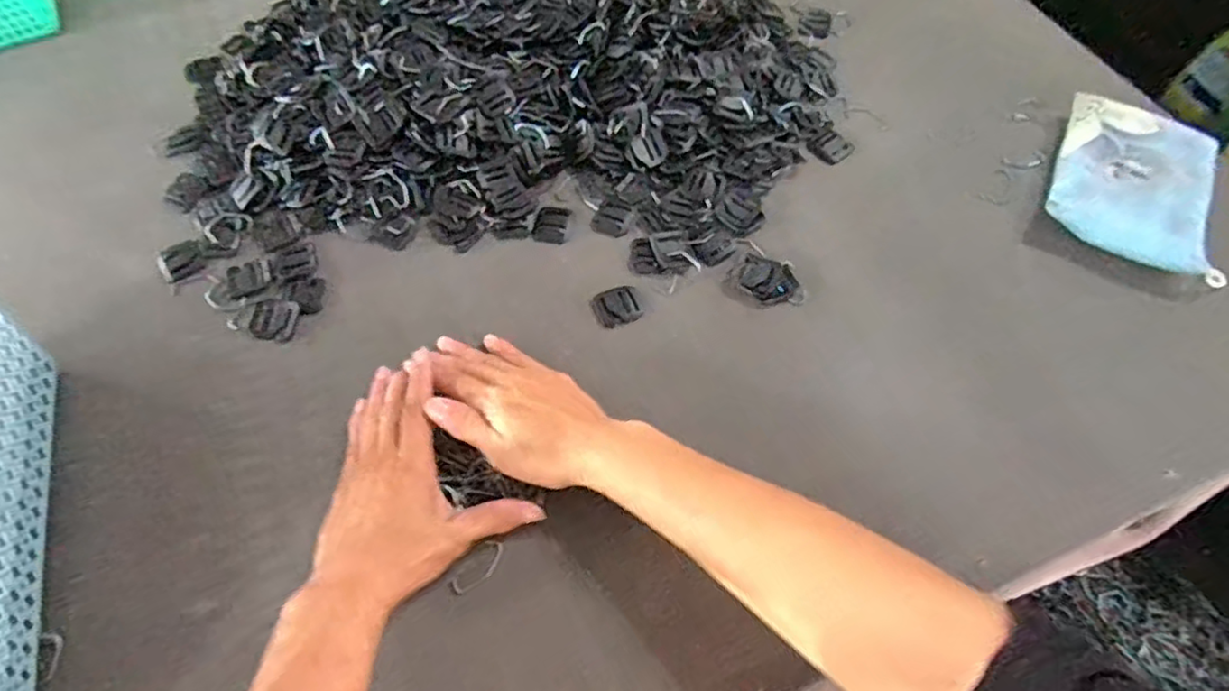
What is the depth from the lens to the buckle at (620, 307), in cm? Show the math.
Edge pixels: (593, 314), (639, 298)
Physical size across the line of sight ≈ 3.6 cm
Size in the image = √((639 - 593)² + (314 - 298)²) = 49 px
Focal length ≈ 650 px
Distance from the camera = focal length × physical size / size in the image = 650 × 3.6 / 49 = 47.8 cm
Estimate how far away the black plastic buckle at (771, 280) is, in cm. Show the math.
Edge pixels: (734, 282), (799, 282)
Physical size across the line of sight ≈ 4.9 cm
Size in the image = 799 - 734 = 65 px
Distance from the camera = focal length × physical size / size in the image = 650 × 4.9 / 65 = 49.0 cm
